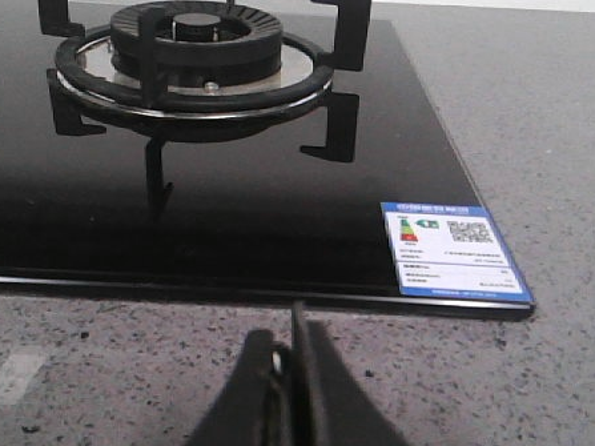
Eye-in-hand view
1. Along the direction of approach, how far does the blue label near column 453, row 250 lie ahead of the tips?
approximately 5.3 inches
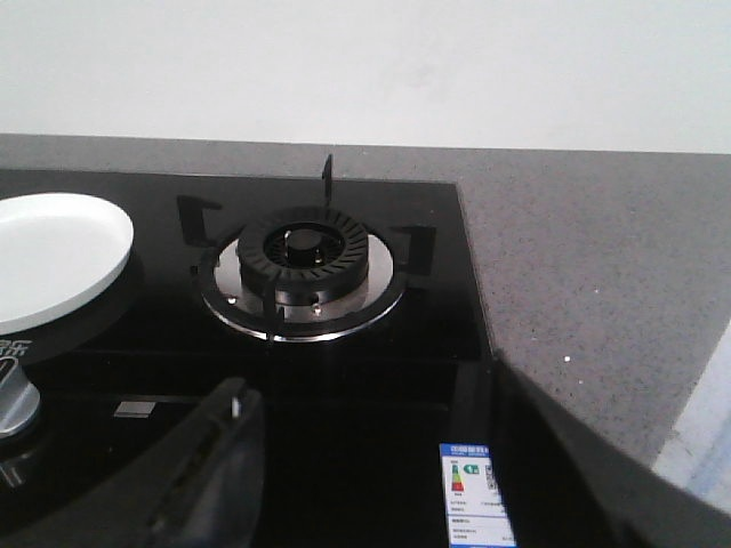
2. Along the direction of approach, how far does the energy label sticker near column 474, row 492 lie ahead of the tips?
approximately 6.3 inches
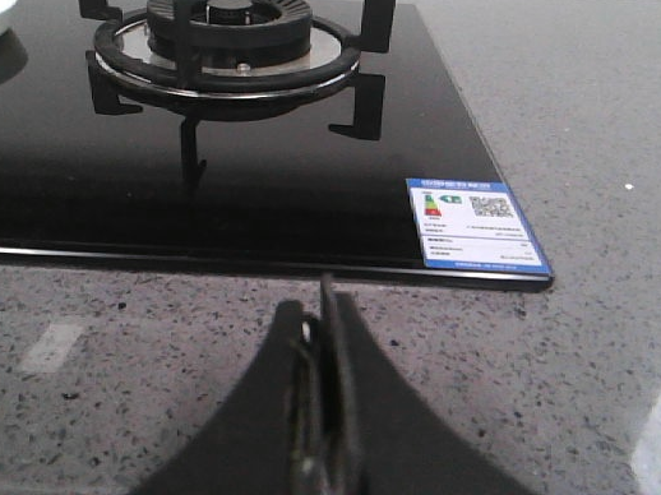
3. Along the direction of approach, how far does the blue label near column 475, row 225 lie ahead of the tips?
approximately 5.3 inches
